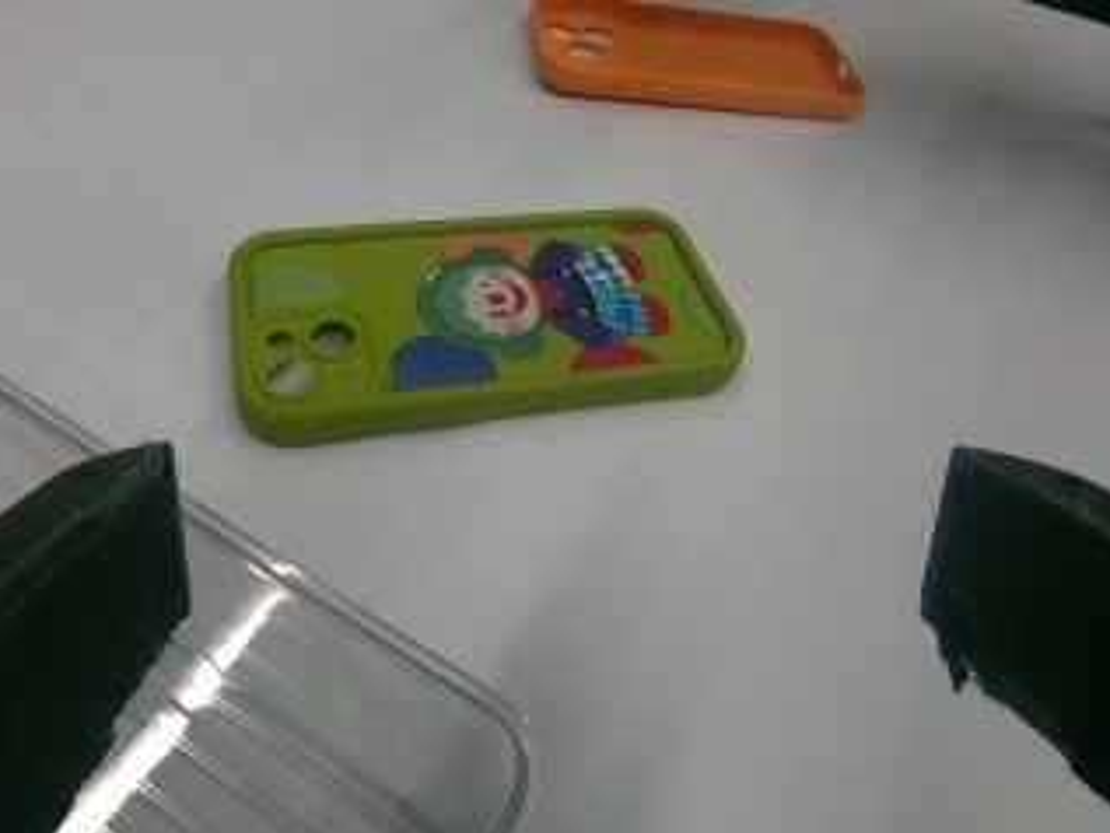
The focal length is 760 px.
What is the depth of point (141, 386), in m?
0.21
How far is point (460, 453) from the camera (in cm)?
20.7
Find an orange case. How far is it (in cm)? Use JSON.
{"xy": [625, 50], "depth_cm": 35.8}
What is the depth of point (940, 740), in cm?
17.3
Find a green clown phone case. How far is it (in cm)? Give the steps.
Pixel: (421, 323)
Edges: (232, 343), (723, 298)
Size in pixels = √((723 − 232)² + (343 − 298)²) = 493 px
Real size ≈ 14.9 cm
Distance from the camera = focal length × real size / size in pixels = 760 × 14.9 / 493 = 23.0 cm
